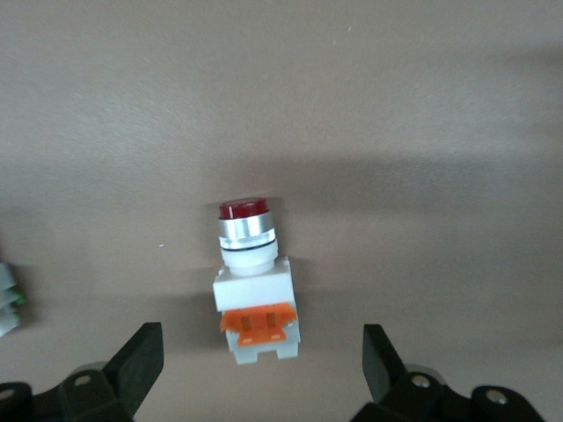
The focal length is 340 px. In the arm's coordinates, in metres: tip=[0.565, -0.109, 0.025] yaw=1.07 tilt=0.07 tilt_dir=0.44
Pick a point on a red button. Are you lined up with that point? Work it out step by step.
Red button: pixel (255, 281)
Where the gripper would land: (262, 343)
Error right in the picture ≈ -0.003 m
Error up in the picture ≈ 0.030 m
Picture right, in the arm's axes = (cos(yaw), sin(yaw)) = (cos(1.07), sin(1.07)) = (0.480, 0.877)
Picture up, in the arm's axes = (-sin(yaw), cos(yaw)) = (-0.877, 0.480)
Move = error right × picture right + error up × picture up = -0.003 × (0.480, 0.877) + 0.030 × (-0.877, 0.480) = (-0.028, 0.012) m
New position = tip + move = (0.565, -0.109) + (-0.028, 0.012) = (0.537, -0.097) m
Distance to move = √((-0.028)² + 0.012²) = 0.030 m
Lined up (within 0.02 m)? 0.030 ≥ 0.02, so no
